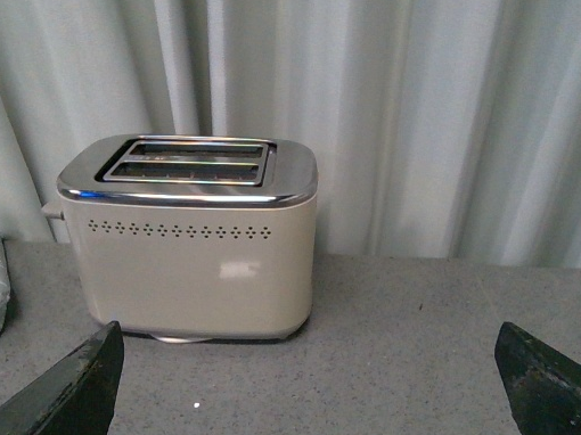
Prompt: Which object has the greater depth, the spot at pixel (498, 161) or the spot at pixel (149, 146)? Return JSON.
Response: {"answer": "spot at pixel (498, 161)"}

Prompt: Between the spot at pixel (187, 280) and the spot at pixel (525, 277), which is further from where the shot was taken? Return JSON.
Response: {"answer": "spot at pixel (525, 277)"}

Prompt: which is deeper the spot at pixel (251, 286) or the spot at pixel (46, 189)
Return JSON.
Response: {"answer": "spot at pixel (46, 189)"}

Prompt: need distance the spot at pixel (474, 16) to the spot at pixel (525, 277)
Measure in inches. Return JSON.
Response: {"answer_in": 13.2}

